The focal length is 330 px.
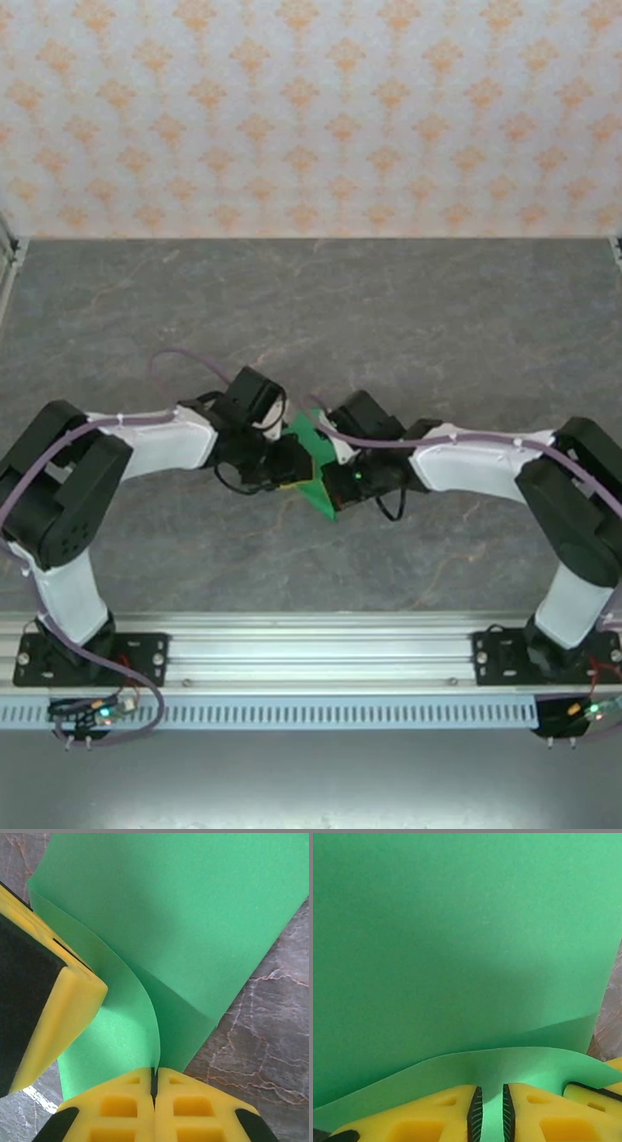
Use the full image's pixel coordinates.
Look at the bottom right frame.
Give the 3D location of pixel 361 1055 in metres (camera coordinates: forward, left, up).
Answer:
(0.069, 0.022, -0.014)

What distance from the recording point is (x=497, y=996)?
83mm

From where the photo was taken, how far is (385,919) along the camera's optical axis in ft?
0.20

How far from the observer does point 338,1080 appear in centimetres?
6.8

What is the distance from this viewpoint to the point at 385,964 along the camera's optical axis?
0.06m

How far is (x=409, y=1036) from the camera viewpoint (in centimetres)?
7.3

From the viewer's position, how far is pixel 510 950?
0.08 m

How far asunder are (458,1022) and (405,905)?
3.1 cm

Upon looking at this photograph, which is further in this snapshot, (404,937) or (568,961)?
(568,961)

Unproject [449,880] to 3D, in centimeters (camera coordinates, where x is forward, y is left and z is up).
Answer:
(6.4, 0.4, 2.1)

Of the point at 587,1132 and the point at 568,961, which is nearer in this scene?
the point at 587,1132

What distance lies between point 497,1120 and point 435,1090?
30 millimetres

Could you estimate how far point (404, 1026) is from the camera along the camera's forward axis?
0.07m

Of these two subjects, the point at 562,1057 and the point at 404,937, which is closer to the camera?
the point at 404,937

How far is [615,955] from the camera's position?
0.341 feet

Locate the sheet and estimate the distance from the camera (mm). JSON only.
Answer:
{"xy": [432, 927], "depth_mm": 66}

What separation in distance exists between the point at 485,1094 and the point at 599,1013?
0.05m

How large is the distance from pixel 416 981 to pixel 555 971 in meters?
0.04
